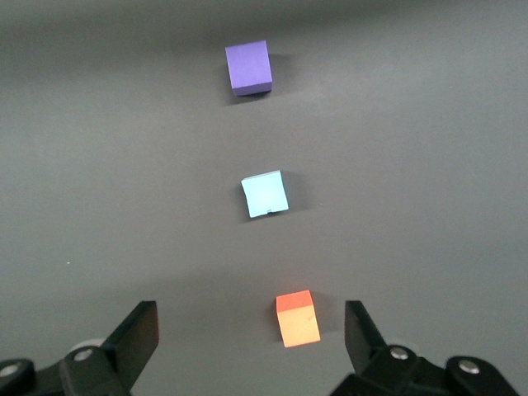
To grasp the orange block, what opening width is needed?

Roughly 5.9 cm

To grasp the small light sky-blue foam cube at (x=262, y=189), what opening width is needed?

Roughly 6.2 cm

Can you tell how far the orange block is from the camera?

Roughly 51.7 cm

